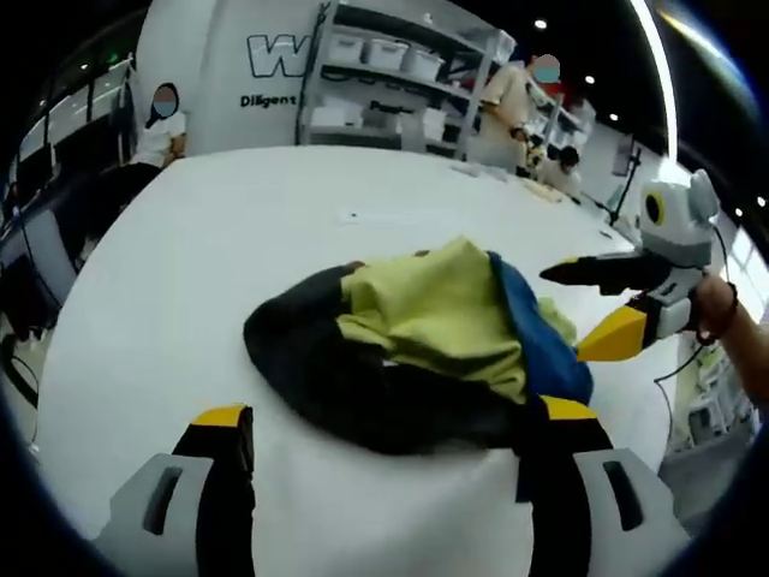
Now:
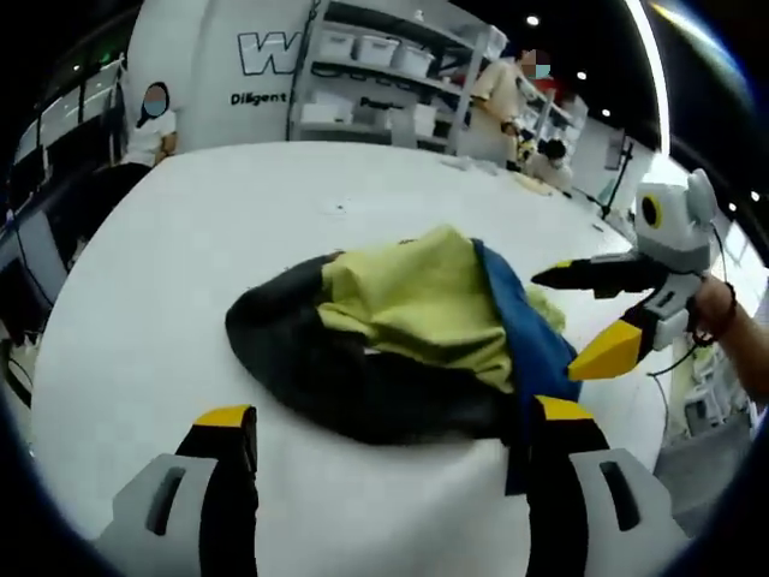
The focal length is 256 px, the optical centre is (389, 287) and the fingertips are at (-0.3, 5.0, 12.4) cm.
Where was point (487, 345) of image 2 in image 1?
[502, 359]
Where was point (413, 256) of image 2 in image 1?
[431, 269]
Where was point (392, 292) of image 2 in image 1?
[410, 305]
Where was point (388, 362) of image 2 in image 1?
[404, 373]
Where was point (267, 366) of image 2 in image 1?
[283, 375]
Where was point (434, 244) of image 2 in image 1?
[450, 257]
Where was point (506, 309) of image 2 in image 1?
[521, 322]
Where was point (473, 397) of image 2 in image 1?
[487, 408]
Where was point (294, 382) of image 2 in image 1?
[306, 392]
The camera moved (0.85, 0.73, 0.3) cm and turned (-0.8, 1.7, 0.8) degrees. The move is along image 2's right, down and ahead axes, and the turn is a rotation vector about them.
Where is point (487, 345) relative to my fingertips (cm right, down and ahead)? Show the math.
Same point in image 1: (502, 359)
Lens distortion: small
With the camera's turn undone = (502, 359) rotated by (0.8, -1.7, -0.8) degrees = (494, 353)
Disparity in y = 353 − 345 = 8 px, too small to triangulate
Estimated depth ≈ 17.1 cm
Right of the camera ≈ 7.0 cm
Down from the camera ≈ 4.1 cm
From the fingertips = (right, down, depth) − fingertips = (7.0, 4.1, 17.1) − (-0.3, 5.0, 12.4) = (7.3, -0.9, 4.7) cm
Between the fingers? no
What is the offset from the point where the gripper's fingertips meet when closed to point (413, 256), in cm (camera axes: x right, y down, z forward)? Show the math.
Same point in image 1: (431, 269)
Lens distortion: small
With the camera's turn undone = (431, 269) rotated by (0.8, -1.7, -0.8) degrees = (423, 265)
Disparity in x = 423 − 413 = 10 px
Pixels from centre = 423 − 389 = 34 px
Depth = (focal length × move right − pixels from centre × move ahead) / disparity = (256 × 0.85 − 34 × 0.3) / 10 = (217.6 − 10.2) / 10 = 207.4 / 10 = 20.7 cm
Right of the camera = (x − centre x) × depth / focal length = (413 − 389) × 20.7 / 256 = 1.9 cm
Down from the camera = (y − centre y) × depth / focal length = (256 − 287) × 20.7 / 256 = -2.5 cm
From the fingertips = (right, down, depth) − fingertips = (1.9, -2.5, 20.7) − (-0.3, 5.0, 12.4) = (2.2, -7.5, 8.3) cm
Between the fingers? no
